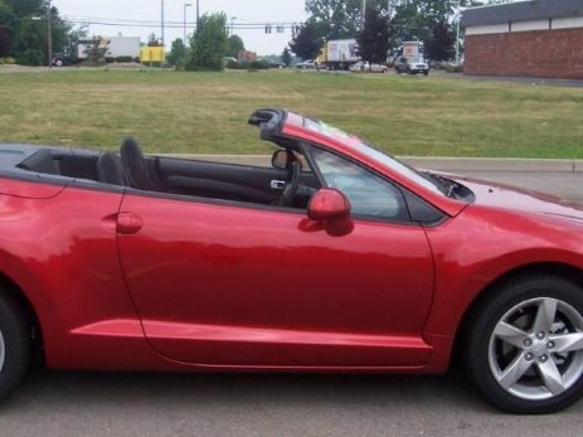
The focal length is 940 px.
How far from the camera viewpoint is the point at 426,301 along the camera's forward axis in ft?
14.5

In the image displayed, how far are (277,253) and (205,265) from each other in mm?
333

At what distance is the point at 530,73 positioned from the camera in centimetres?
6366

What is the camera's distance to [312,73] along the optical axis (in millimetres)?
77869

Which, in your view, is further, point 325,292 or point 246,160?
point 246,160

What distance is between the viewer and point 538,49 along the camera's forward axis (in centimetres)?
6257

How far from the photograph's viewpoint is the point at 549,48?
6102cm

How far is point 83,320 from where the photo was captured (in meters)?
4.29

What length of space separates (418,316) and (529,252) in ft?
1.95

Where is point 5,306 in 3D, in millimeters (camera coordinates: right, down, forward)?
(-1296, 400, 4197)

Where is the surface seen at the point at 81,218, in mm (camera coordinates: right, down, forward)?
(-966, 0, 4273)

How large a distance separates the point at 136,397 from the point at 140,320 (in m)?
0.55

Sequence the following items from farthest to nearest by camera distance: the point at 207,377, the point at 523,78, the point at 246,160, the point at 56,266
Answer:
the point at 523,78, the point at 246,160, the point at 207,377, the point at 56,266

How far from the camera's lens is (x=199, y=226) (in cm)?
430

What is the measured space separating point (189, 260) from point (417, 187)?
118 cm

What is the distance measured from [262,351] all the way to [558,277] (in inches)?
57.0

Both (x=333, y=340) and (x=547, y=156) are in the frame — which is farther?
(x=547, y=156)

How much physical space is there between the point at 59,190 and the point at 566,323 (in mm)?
2465

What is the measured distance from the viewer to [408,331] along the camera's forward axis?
4.46 meters

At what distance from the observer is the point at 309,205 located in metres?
4.33

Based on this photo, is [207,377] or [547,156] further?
[547,156]

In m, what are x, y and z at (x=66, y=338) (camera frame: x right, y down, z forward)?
(-1.04, 0.55, 4.29)

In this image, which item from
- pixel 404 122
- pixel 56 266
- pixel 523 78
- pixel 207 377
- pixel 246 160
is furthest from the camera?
pixel 523 78
